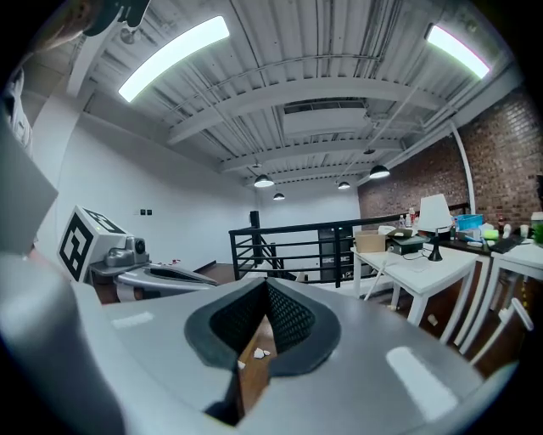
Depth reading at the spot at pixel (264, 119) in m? Around 2.15 metres
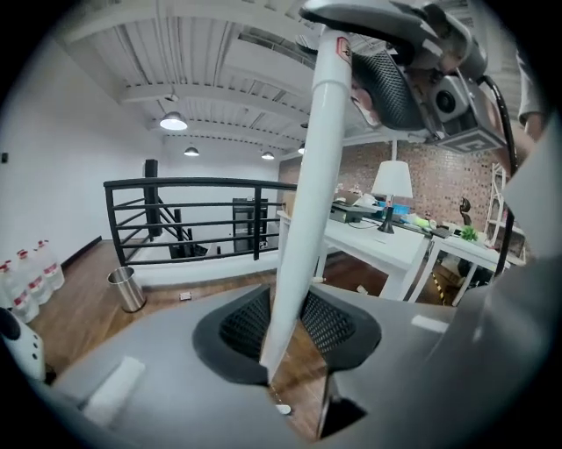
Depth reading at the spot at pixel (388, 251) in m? Around 0.37 metres
